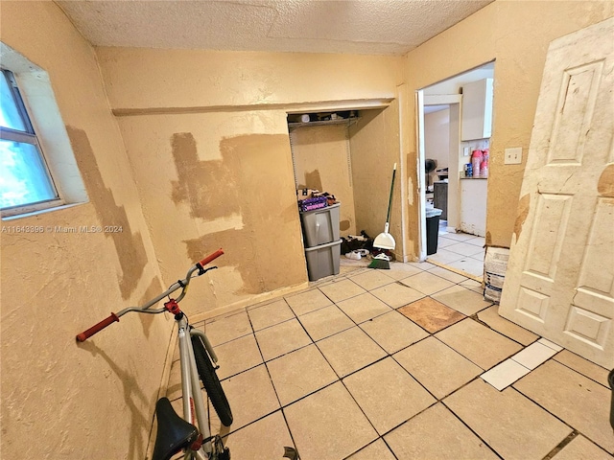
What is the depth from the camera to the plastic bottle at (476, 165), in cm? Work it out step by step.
Edge pixels: (477, 149), (475, 178)
Real size parallel to the image plane ≈ 42.1 cm
Apparent size = √((477 − 475)² + (178 − 149)²) = 29 px
Focal length ≈ 240 px
Distance = focal length × real size / apparent size = 240 × 42.1 / 29 = 348.4 cm
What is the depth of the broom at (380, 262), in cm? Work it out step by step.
Edge pixels: (367, 266), (390, 266)
Real size parallel to the image plane ≈ 28.2 cm
Apparent size = 390 − 367 = 23 px
Distance = focal length × real size / apparent size = 240 × 28.2 / 23 = 294.3 cm
